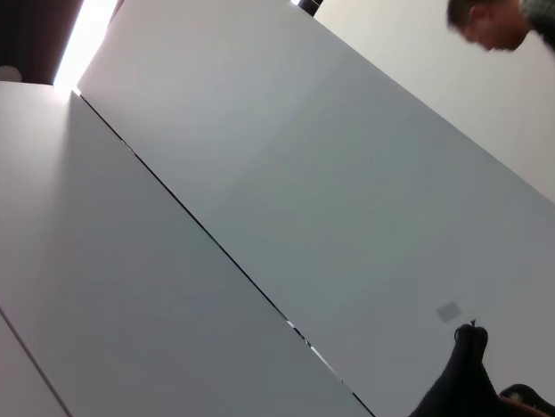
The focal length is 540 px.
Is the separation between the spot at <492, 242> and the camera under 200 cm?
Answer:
Yes.
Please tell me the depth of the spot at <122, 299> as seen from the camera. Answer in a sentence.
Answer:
In this image, the depth of the spot at <122, 299> is roughly 69.5 cm.
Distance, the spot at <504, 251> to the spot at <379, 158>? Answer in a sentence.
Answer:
The direct distance between the spot at <504, 251> and the spot at <379, 158> works out to 20.8 cm.
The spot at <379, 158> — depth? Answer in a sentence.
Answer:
Looking through the camera, the spot at <379, 158> is about 78.1 cm away.
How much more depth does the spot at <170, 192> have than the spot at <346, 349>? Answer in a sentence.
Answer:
Behind the spot at <346, 349>, at a greater camera distance, sits the spot at <170, 192>, by 16.4 cm.
